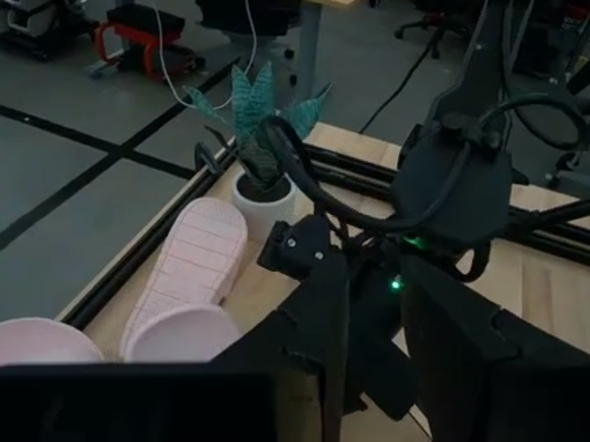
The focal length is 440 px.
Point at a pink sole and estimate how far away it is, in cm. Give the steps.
Position in the image: (194, 271)
Opposite edges: (153, 269), (221, 300)
Apparent span = √((221 − 153)² + (300 − 269)²) = 75 px
True span ≈ 9.1 cm
Distance from the camera = focal length × true span / apparent span = 440 × 9.1 / 75 = 53.4 cm
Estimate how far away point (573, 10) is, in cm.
312.3
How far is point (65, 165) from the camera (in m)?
2.04
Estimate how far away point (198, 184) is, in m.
0.73
